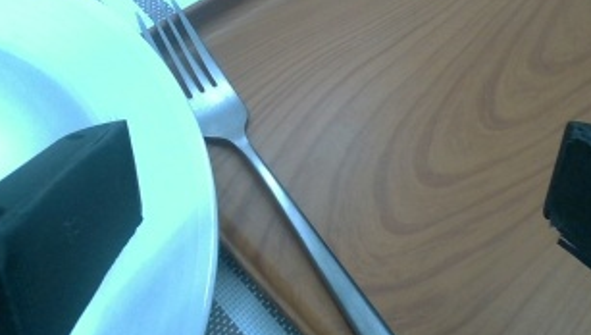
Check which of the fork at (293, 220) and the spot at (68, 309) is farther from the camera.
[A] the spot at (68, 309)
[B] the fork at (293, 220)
B
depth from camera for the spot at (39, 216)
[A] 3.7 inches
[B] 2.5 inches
B
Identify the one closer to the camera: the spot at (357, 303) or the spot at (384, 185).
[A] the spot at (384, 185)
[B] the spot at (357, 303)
B
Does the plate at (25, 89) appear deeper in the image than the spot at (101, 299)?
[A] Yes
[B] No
A
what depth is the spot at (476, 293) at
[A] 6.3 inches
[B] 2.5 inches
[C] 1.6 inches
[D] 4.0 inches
A
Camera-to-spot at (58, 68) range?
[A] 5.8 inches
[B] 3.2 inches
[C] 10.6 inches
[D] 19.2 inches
A
